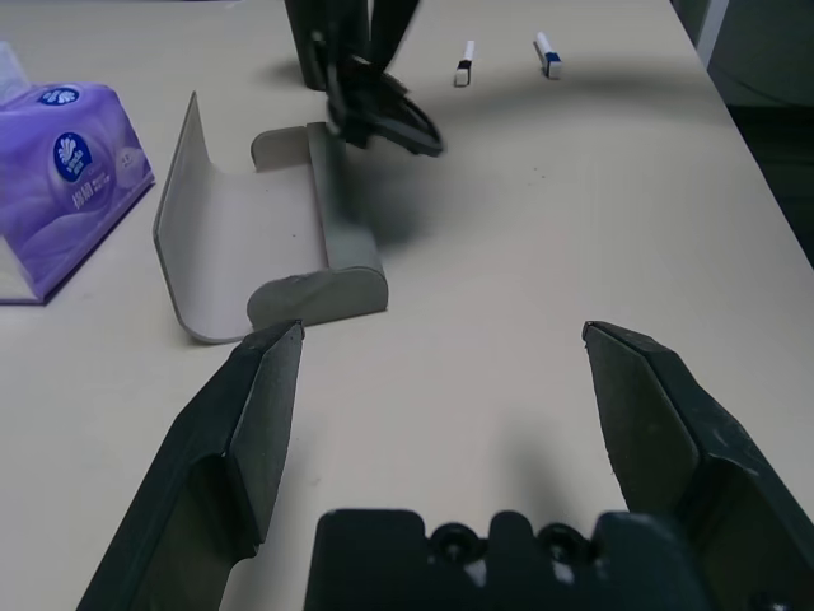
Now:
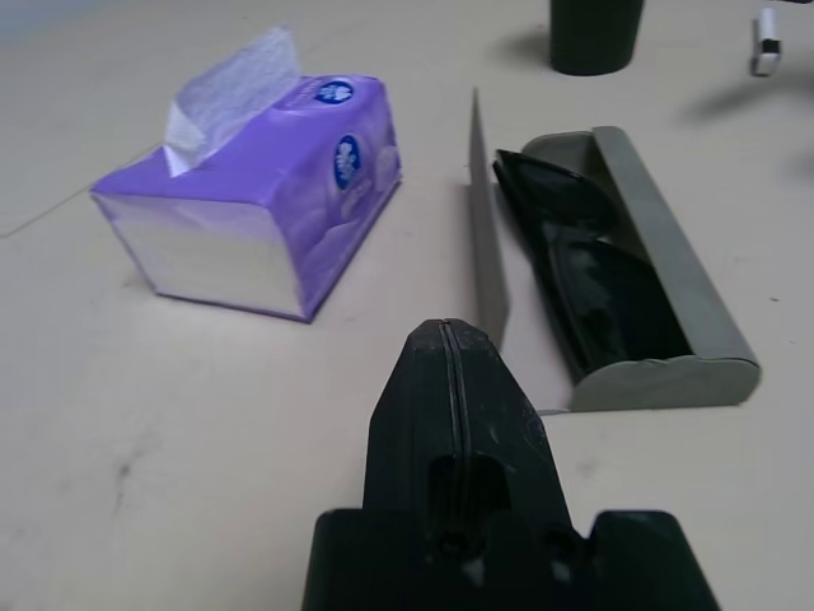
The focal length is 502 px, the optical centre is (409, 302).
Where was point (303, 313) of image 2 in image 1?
[35, 295]
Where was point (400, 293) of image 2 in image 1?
[137, 269]
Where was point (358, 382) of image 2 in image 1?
[86, 342]
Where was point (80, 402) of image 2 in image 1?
out of view
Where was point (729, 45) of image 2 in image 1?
[443, 65]
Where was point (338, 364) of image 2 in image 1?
[70, 332]
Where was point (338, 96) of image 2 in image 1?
[62, 99]
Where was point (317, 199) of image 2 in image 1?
[35, 187]
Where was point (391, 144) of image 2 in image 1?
[133, 146]
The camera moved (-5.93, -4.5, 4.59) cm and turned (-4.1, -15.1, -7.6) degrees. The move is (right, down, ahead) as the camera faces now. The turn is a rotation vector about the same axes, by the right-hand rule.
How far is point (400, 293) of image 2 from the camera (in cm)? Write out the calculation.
In image 1: (137, 269)
Lens distortion: small
With the camera's turn undone = (137, 269) rotated by (4.1, 15.1, 7.6) degrees = (296, 213)
Shift in x = 296 - 400 = -104 px
Pixels from centre = 296 - 409 = -113 px
Depth = (focal length * move right - pixels from centre * move ahead) / shift = (502 * (-5.93) - (-113) * 4.59) / (-104) = (-2976.86 - (-518.67)) / (-104) = -2458.19 / (-104) = 23.6 cm
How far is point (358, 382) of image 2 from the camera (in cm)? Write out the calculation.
In image 1: (86, 342)
Lens distortion: small
With the camera's turn undone = (86, 342) rotated by (4.1, 15.1, 7.6) degrees = (249, 273)
Shift in x = 249 - 358 = -109 px
Pixels from centre = 249 - 409 = -160 px
Depth = (focal length * move right - pixels from centre * move ahead) / shift = (502 * (-5.93) - (-160) * 4.59) / (-109) = (-2976.86 - (-734.4)) / (-109) = -2242.46 / (-109) = 20.6 cm
